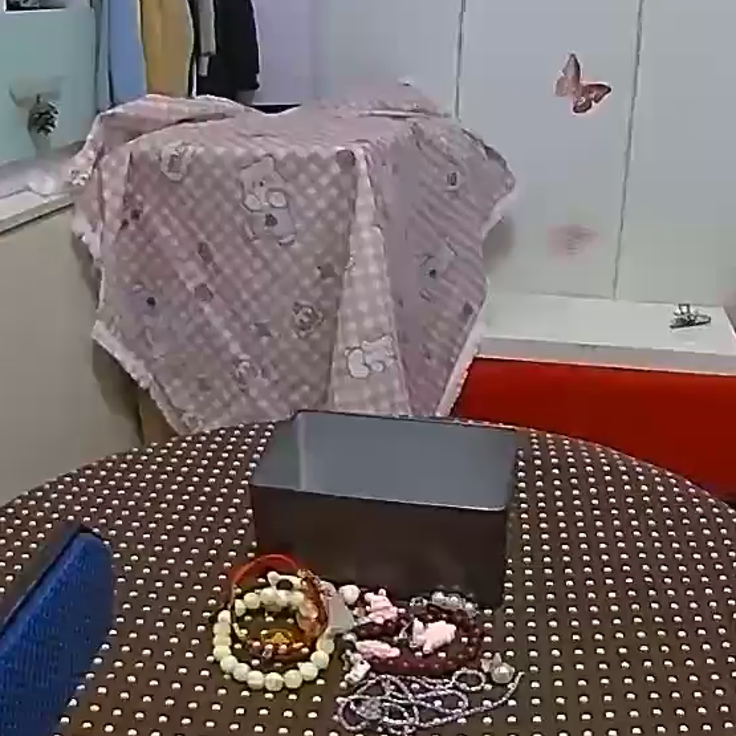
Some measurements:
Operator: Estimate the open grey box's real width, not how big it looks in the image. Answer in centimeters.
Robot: 14.1
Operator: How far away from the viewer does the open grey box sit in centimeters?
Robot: 42.4
